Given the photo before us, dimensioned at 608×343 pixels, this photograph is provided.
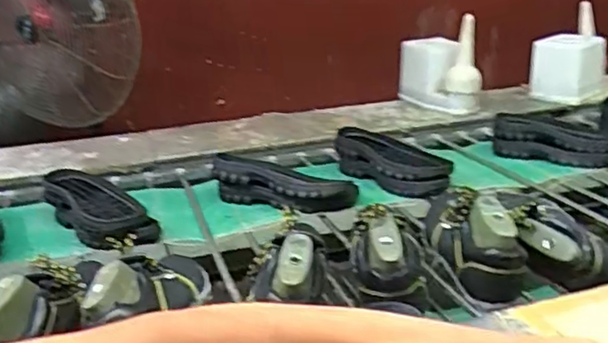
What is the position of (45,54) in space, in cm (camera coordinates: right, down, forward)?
(-65.8, -29.9, 163.8)

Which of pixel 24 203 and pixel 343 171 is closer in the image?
pixel 24 203

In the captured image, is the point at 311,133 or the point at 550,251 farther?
the point at 311,133

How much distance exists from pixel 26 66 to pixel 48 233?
754mm

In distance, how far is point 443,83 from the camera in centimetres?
178.0

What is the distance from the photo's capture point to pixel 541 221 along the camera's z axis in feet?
3.098

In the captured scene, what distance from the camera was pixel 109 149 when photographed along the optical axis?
4.849 ft

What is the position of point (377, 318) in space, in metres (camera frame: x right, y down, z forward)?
(0.040, 0.080, 0.351)

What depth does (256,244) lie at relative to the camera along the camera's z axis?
1.115 meters

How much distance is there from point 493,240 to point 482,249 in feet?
0.062

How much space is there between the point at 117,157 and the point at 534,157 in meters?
0.956

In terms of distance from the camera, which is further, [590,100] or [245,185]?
[590,100]

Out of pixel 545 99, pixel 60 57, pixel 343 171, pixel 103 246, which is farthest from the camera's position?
pixel 545 99

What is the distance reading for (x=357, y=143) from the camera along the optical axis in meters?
1.383

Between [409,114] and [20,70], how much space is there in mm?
1069

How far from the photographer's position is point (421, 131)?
1.702 m

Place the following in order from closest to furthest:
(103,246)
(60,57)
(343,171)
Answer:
(103,246)
(343,171)
(60,57)

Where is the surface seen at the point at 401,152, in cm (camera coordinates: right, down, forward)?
(20.2, -3.8, 133.2)

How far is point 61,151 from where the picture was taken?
1528mm

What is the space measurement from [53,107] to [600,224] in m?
1.365

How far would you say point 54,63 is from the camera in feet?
5.318

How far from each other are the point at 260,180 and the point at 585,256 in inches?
23.00

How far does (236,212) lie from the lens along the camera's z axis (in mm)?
1237
